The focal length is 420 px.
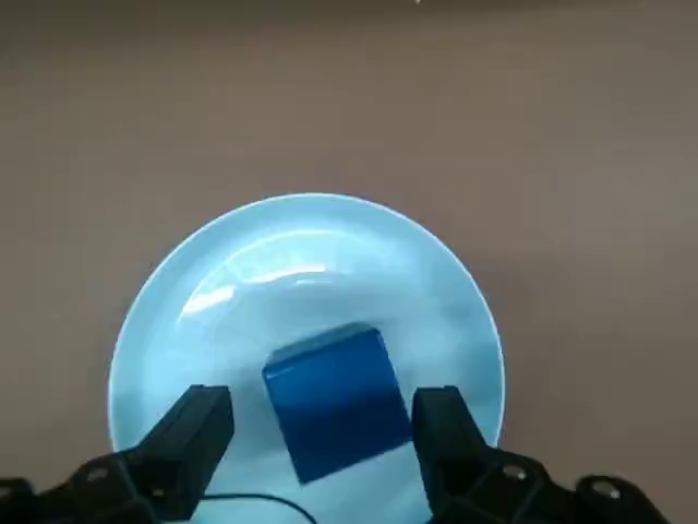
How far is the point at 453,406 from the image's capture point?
123 millimetres

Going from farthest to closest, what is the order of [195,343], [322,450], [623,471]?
[623,471]
[195,343]
[322,450]

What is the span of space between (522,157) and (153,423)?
23.5cm

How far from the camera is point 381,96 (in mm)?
227

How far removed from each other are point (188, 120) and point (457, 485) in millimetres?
201

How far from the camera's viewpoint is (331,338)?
19.9 cm

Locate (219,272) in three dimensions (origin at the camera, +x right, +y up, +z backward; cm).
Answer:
(-6.5, -0.3, -20.6)

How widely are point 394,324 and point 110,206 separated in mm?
152

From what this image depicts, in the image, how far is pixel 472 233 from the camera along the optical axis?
22.9cm

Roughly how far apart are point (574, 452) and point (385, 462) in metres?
0.108

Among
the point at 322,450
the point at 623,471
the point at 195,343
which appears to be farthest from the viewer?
the point at 623,471

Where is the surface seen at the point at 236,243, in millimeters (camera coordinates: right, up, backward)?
(-57, 11, -207)

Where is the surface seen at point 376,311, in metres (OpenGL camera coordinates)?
(0.012, -0.023, -0.216)

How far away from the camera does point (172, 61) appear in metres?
0.214

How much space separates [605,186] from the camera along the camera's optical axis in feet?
0.795

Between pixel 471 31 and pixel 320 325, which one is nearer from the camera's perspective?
pixel 320 325

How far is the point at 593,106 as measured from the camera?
244 mm

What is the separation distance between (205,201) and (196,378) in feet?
0.285

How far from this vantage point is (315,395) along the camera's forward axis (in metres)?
0.172

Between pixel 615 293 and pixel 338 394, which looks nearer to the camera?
pixel 338 394

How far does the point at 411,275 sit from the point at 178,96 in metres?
0.150

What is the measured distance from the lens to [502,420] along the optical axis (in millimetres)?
206
